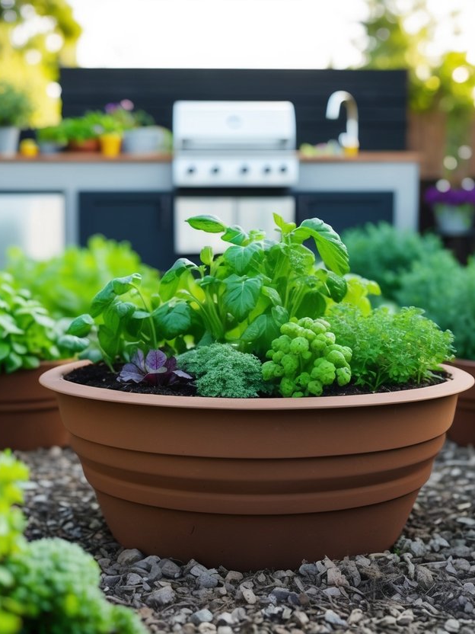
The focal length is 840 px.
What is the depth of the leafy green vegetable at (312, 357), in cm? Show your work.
Edge pixels: (261, 366), (350, 366)
Real size ≈ 17.1 cm
Apparent size = 350 - 261 = 89 px
Depth = focal length × real size / apparent size = 840 × 17.1 / 89 = 161.4 cm
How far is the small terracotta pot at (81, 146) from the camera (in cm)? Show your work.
Edge pixels: (67, 145), (99, 145)
Real size ≈ 21.9 cm
Apparent size = 99 - 67 = 32 px
Depth = focal length × real size / apparent size = 840 × 21.9 / 32 = 574.9 cm
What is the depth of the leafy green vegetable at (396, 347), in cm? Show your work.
Edge pixels: (331, 329), (453, 336)
Real size ≈ 25.2 cm
Apparent size = √((453 - 331)² + (336 - 329)²) = 122 px
Depth = focal length × real size / apparent size = 840 × 25.2 / 122 = 173.5 cm
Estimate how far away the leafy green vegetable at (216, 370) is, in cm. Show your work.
Edge pixels: (177, 365), (262, 369)
Real size ≈ 16.7 cm
Apparent size = √((262 - 177)² + (369 - 365)²) = 85 px
Depth = focal length × real size / apparent size = 840 × 16.7 / 85 = 165.0 cm
